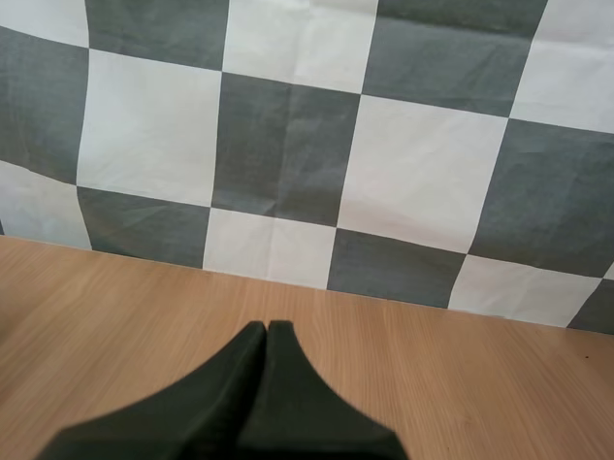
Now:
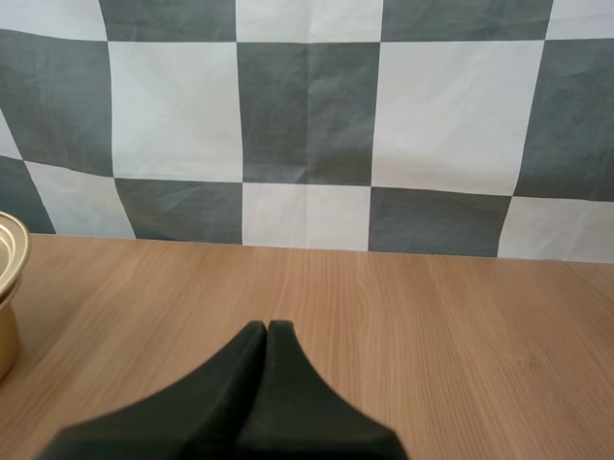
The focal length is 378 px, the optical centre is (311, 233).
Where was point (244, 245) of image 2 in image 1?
[204, 269]
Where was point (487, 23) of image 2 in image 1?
[460, 94]
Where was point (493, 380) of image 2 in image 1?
[429, 438]
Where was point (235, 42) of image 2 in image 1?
[220, 71]
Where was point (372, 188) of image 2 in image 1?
[338, 230]
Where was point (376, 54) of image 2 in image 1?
[356, 105]
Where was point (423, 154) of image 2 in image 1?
[389, 204]
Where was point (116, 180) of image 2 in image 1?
[79, 188]
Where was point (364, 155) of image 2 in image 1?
[333, 198]
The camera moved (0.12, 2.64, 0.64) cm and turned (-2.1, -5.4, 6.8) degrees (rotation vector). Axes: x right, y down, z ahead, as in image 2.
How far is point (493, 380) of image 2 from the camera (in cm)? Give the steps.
In image 1: (429, 438)
Lens distortion: small
With the camera's turn undone = (429, 438) rotated by (2.1, 5.4, -6.8) degrees = (490, 410)
Shift in y = 410 - 380 = 30 px
Pixels from centre = 410 - 233 = 177 px
Depth = (focal length · move down - pixels from centre · move ahead) / shift = (378 · 2.64 - 177 · 0.64) / 30 = (997.92 - 113.28) / 30 = 884.64 / 30 = 29.5 cm
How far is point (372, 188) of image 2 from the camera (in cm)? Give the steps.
In image 1: (338, 230)
Lens distortion: small
With the camera's turn undone = (338, 230) rotated by (2.1, 5.4, -6.8) degrees = (373, 211)
Shift in y = 211 - 188 = 23 px
Pixels from centre = 211 - 233 = -22 px
Depth = (focal length · move down - pixels from centre · move ahead) / shift = (378 · 2.64 - (-22) · 0.64) / 23 = (997.92 - (-14.08)) / 23 = 1012 / 23 = 44.0 cm
